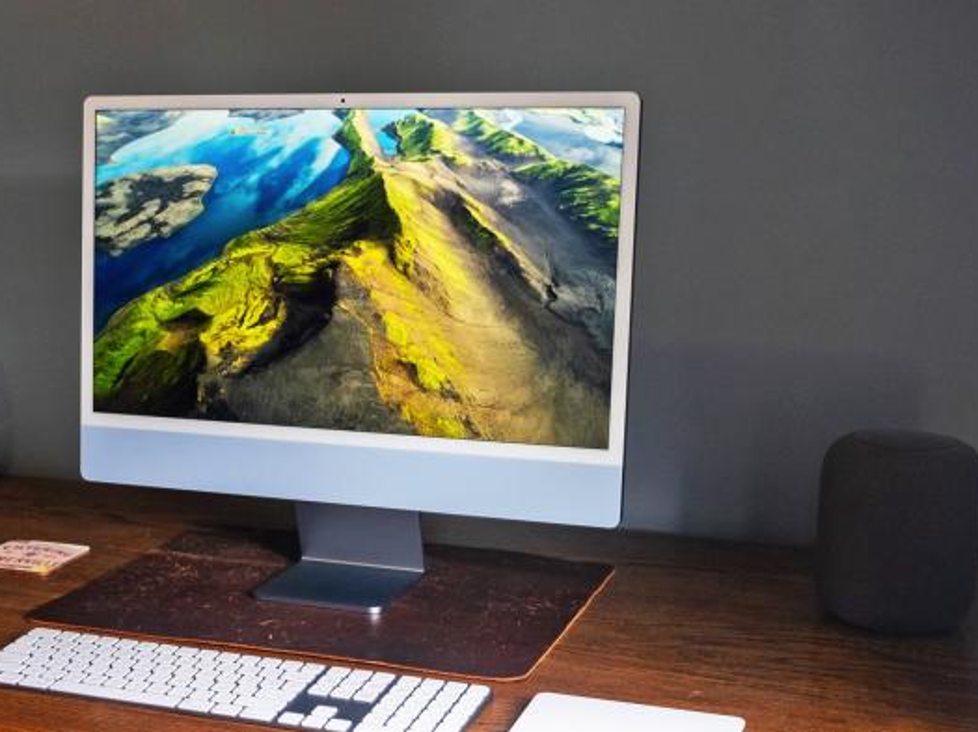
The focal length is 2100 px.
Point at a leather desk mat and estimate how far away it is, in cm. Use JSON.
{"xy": [403, 636], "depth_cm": 184.1}
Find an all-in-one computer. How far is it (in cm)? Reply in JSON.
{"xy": [362, 313], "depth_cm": 190.1}
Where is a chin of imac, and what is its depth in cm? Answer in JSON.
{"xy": [367, 474], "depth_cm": 193.0}
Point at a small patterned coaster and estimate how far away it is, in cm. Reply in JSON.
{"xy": [28, 555], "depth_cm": 205.9}
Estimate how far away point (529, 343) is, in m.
1.864
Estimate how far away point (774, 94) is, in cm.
207.8
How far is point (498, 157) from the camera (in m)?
1.871
